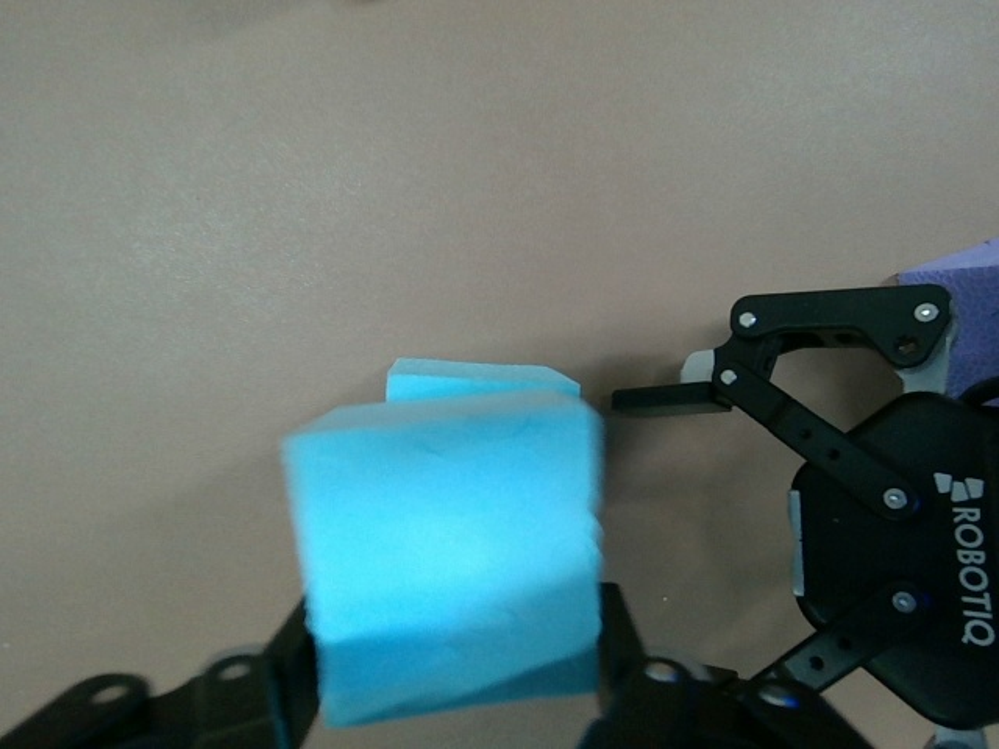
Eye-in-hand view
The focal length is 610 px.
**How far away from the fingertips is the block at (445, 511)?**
approx. 0.058 meters

